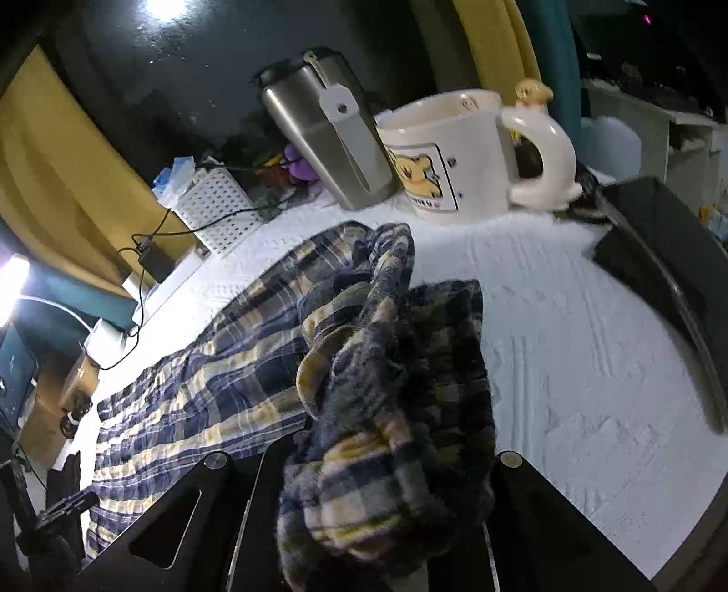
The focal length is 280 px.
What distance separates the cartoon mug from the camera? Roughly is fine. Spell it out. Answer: sixteen centimetres
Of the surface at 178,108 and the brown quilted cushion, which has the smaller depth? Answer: no brown quilted cushion in this image
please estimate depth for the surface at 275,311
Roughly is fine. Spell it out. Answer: nineteen centimetres
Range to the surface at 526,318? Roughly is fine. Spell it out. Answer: thirteen centimetres
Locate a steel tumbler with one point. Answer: 328,136
